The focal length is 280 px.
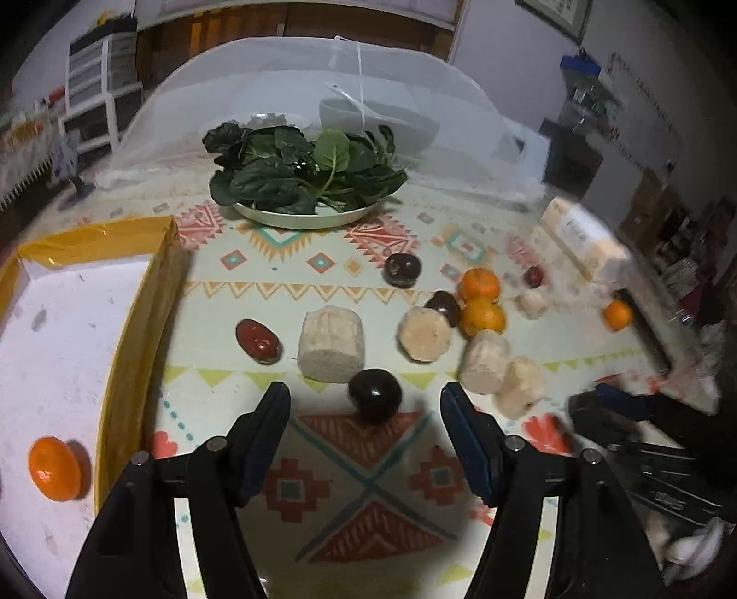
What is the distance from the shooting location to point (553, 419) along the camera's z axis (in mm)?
160

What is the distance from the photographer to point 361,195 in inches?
9.10

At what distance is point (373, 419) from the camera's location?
13.1 cm

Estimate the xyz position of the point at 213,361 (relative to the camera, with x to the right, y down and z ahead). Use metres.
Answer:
(-0.089, 0.028, 0.147)

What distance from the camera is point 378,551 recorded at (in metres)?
0.099

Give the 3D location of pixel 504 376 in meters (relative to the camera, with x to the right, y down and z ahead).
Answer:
(0.082, 0.038, 0.151)

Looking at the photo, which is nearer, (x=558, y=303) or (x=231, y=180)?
(x=231, y=180)

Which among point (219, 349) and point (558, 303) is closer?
point (219, 349)

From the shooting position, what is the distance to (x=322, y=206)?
0.800ft

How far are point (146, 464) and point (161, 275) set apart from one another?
125 mm

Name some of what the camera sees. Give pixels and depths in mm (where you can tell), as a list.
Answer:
- yellow-rimmed box (133, 323): 107 mm
- orange (54, 468)
- mesh food cover (322, 102)
- dark plum (374, 395): 130 mm
- red date (257, 340): 145 mm

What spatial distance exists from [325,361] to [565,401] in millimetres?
184

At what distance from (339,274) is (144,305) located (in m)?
0.138

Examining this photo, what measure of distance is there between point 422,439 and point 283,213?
19.9 centimetres

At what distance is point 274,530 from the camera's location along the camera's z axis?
9.8cm

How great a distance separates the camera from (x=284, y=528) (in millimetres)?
99

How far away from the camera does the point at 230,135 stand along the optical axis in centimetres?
21.8

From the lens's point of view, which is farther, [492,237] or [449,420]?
[492,237]
